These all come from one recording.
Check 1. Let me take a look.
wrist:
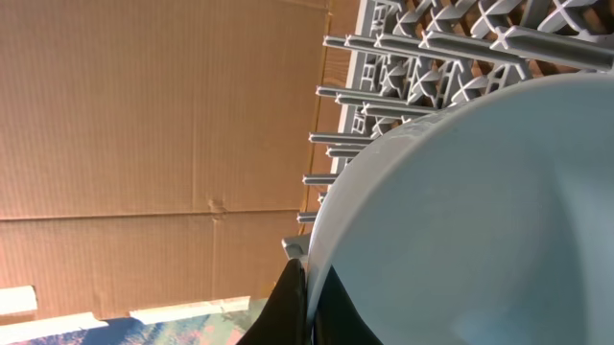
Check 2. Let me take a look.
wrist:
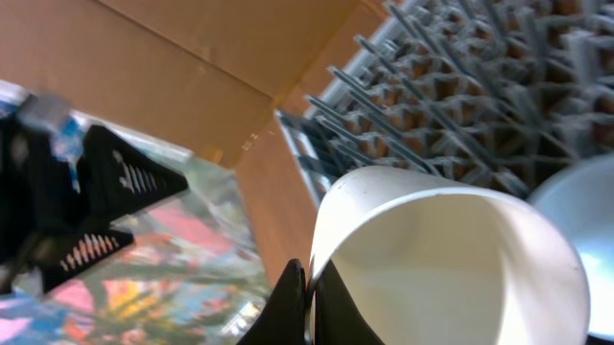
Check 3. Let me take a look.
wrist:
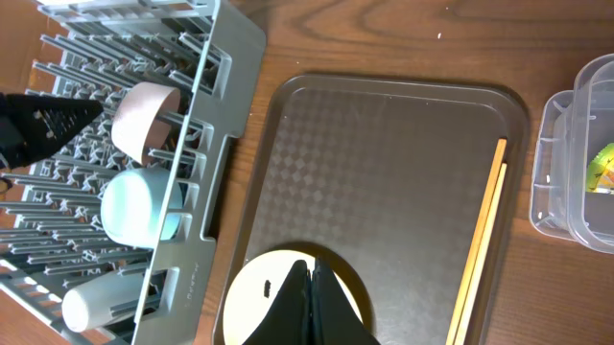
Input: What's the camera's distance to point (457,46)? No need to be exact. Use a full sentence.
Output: The estimated depth of point (457,46) from the camera is 0.35 meters.
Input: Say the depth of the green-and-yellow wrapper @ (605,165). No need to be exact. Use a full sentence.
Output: The depth of the green-and-yellow wrapper @ (605,165) is 0.26 meters.
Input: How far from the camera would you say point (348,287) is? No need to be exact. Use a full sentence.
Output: The z-distance from the camera to point (348,287) is 0.36 meters.
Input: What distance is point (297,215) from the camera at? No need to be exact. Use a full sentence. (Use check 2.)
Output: Judging by eye, point (297,215) is 0.54 meters from the camera.
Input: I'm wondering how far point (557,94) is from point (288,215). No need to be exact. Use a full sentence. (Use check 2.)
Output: The straight-line distance between point (288,215) and point (557,94) is 0.41 meters.
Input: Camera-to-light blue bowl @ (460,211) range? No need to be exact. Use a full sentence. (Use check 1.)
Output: Relative to the camera, the light blue bowl @ (460,211) sits at a depth of 0.12 meters.
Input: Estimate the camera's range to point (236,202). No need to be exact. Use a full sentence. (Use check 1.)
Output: Point (236,202) is at a depth of 0.60 meters.
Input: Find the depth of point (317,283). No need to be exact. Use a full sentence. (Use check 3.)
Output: The distance from the camera to point (317,283) is 0.08 meters.
